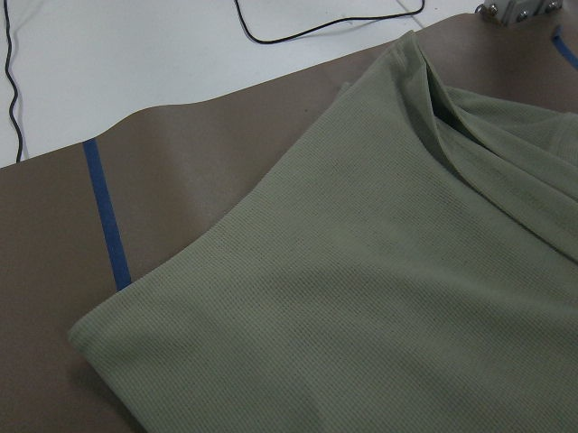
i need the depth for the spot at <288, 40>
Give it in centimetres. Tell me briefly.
Its depth is about 55 cm.
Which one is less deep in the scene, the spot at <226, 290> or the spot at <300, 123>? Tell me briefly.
The spot at <226, 290> is closest.
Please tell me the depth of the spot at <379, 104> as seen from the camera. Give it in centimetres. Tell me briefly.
The depth is 34 cm.
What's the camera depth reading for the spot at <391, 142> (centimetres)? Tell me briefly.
Its depth is about 32 cm.
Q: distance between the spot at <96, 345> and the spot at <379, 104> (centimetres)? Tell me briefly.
About 27 cm.
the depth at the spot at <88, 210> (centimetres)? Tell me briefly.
Roughly 30 cm from the viewpoint.
